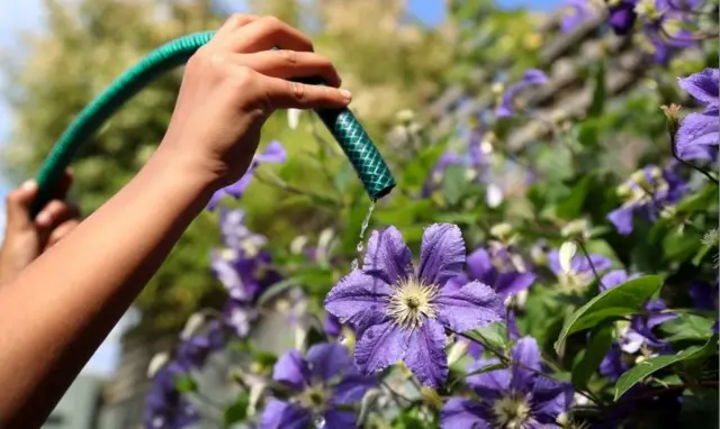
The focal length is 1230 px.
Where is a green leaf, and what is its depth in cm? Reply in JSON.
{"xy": [611, 306], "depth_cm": 90.5}
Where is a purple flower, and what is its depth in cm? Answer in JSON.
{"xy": [411, 302], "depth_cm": 86.1}
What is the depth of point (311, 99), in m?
0.896
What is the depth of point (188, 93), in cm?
87.3
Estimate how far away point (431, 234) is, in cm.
84.8
